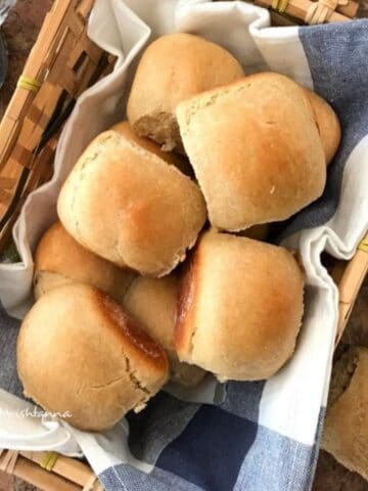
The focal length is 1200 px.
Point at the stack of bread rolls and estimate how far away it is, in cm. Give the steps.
Pixel: (177, 236)
Edges: (76, 423), (266, 74)
Size in pixels = √((266 − 76)² + (423 − 74)²) = 397 px
Real size ≈ 17.9 cm
Depth = focal length × real size / size in pixels = 1200 × 17.9 / 397 = 54.1 cm
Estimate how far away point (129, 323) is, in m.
0.556
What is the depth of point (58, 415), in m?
0.547
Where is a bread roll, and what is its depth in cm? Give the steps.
Pixel: (253, 150)
Edges: (234, 83), (275, 220)
Size in pixels = √((275 − 234)² + (220 − 83)²) = 143 px
Real size ≈ 6.3 cm
Depth = focal length × real size / size in pixels = 1200 × 6.3 / 143 = 52.9 cm
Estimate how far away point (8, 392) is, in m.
0.572
